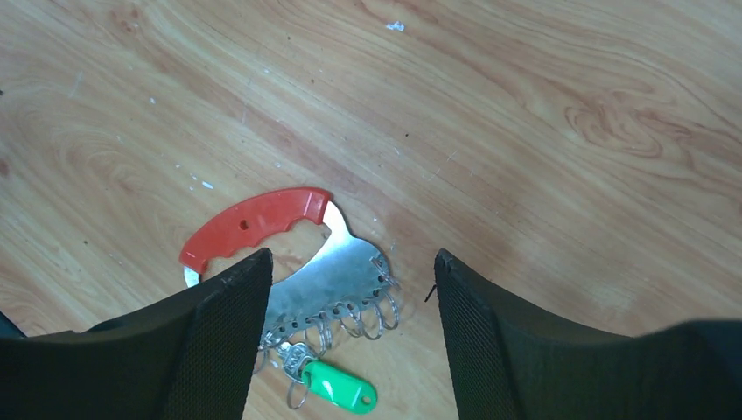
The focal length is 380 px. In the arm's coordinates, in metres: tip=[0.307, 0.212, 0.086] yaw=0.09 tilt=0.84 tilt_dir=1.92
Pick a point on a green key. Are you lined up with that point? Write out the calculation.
Green key: pixel (339, 387)
Spot straight below the gripper: (390, 235)
Error right in the image ≈ -0.032 m
Error up in the image ≈ -0.095 m
Image right, in the arm's axes = (cos(yaw), sin(yaw)) = (cos(0.09), sin(0.09)) = (0.996, 0.090)
Image up, in the arm's axes = (-sin(yaw), cos(yaw)) = (-0.090, 0.996)
Move = error right · image right + error up · image up = -0.032 · (0.996, 0.090) + (-0.095) · (-0.090, 0.996) = (-0.023, -0.097) m
Target = tip + move = (0.307, 0.212) + (-0.023, -0.097) = (0.284, 0.115) m
Length of the move = √((-0.023)² + (-0.097)²) = 0.100 m
Lined up (within 0.02 m)? 0.100 ≥ 0.02, so no
